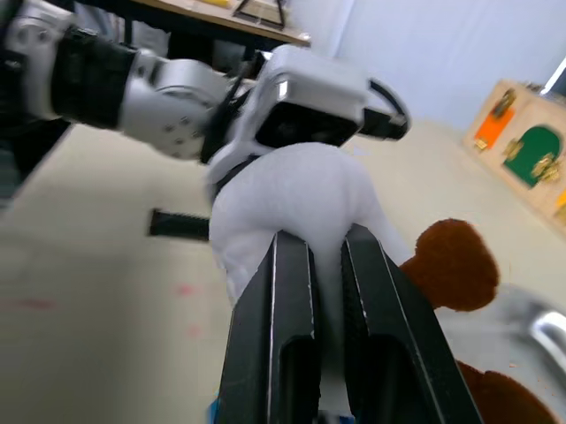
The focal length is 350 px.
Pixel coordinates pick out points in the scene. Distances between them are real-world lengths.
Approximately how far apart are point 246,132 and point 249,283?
11.6 centimetres

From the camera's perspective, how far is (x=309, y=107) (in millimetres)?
140

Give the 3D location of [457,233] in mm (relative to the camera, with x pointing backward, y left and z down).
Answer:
(-72, -36, 5)

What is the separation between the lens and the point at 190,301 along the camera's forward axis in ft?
0.716

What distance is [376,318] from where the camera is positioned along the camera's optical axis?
63 mm

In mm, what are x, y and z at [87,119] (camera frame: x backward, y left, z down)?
(-219, 125, -57)

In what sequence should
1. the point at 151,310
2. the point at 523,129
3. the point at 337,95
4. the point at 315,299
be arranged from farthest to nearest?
the point at 523,129 > the point at 151,310 > the point at 337,95 > the point at 315,299

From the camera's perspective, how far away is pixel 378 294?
0.223ft

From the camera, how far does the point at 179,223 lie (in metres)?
0.174

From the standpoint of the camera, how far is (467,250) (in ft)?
0.234

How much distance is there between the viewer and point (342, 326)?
7.4cm

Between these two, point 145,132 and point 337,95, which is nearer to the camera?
point 337,95

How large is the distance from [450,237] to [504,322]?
26.0cm

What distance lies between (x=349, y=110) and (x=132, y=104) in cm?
14.1

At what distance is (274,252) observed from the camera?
0.077 meters

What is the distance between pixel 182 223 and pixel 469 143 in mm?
614

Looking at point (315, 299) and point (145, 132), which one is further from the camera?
point (145, 132)

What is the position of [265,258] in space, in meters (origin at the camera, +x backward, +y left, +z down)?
(-0.076, 0.004, 0.011)

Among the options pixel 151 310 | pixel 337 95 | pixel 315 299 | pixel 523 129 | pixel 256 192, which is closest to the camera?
pixel 315 299

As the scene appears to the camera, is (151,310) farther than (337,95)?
Yes

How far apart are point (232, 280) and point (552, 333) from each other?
0.965ft

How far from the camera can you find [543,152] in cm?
50.7

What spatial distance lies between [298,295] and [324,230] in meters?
0.021
